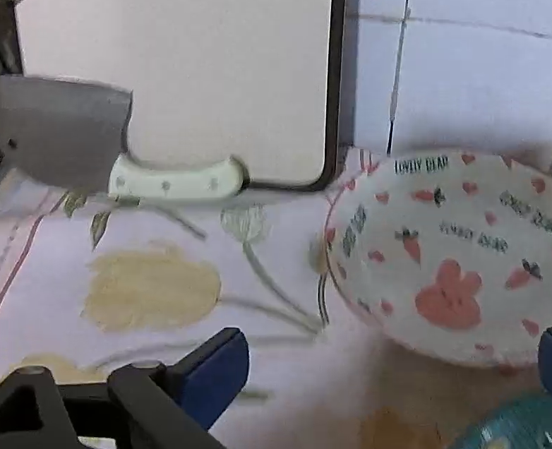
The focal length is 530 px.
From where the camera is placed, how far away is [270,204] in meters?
0.407

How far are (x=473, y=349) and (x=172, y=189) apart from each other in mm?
251

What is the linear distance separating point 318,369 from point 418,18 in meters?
0.262

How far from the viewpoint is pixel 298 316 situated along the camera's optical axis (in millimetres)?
335

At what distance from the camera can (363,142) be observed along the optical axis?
17.78 inches

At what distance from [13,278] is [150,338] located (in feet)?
0.425

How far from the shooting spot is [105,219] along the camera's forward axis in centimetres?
40.3

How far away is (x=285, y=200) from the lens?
0.410m

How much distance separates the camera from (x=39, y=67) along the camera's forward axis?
15.89 inches

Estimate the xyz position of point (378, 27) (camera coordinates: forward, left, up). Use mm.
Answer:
(378, -74, 150)

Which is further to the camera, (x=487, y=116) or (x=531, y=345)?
(x=487, y=116)

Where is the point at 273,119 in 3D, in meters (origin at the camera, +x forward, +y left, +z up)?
(0.388, 0.003, 0.077)

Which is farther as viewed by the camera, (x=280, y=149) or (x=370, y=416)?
(x=280, y=149)

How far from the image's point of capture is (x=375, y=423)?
277 mm

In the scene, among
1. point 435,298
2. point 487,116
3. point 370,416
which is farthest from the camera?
point 487,116

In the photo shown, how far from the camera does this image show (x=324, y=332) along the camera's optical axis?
12.81 inches

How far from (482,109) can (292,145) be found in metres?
0.161

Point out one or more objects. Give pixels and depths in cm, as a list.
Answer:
- worktop (270,270): 36.4 cm
